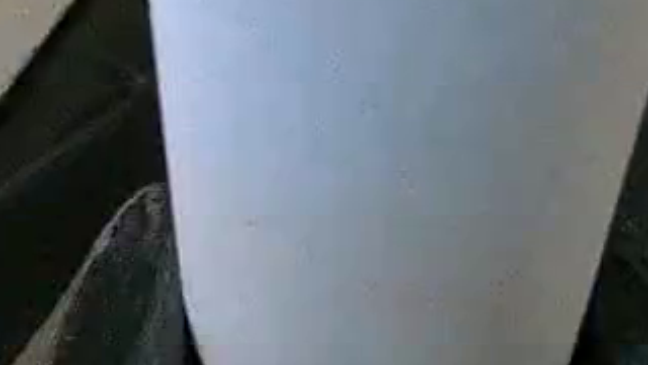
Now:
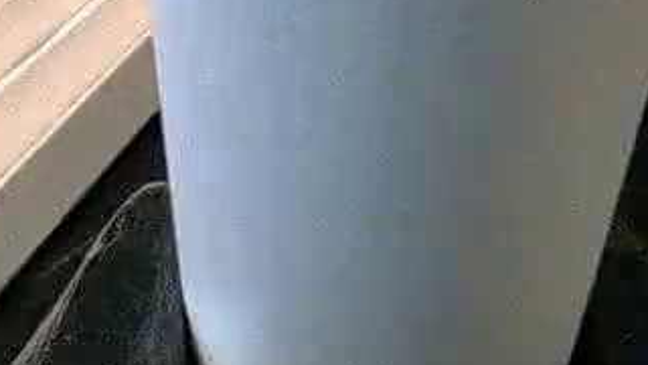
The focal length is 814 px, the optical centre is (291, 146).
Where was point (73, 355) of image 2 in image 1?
on the gripper
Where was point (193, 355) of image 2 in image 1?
on the gripper
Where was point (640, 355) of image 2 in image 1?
on the gripper
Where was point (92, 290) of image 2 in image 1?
on the gripper
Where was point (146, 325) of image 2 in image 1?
on the gripper
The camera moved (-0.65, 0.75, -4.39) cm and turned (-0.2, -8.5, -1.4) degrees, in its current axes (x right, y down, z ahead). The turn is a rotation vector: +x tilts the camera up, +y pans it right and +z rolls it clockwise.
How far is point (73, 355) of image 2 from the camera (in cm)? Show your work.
Match in image 1: it moves with the camera, so can't triangulate
Depth: about 6.5 cm
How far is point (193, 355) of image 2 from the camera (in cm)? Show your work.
Match in image 1: it moves with the camera, so can't triangulate
Depth: about 7.6 cm
